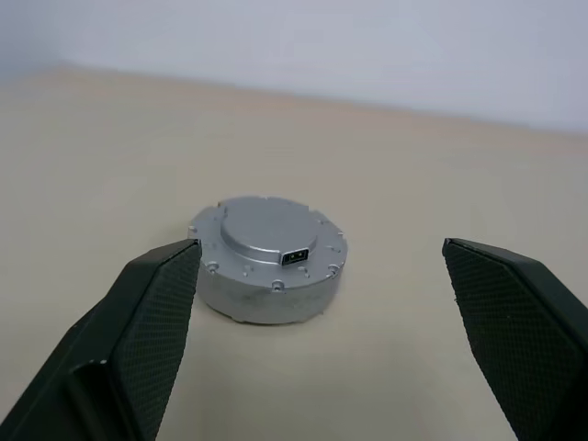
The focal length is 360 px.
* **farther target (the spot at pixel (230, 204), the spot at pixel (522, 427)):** The spot at pixel (230, 204)
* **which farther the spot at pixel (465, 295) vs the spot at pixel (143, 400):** The spot at pixel (465, 295)
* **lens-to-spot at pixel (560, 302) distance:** 6.4 centimetres
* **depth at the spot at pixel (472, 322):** 8.7 centimetres
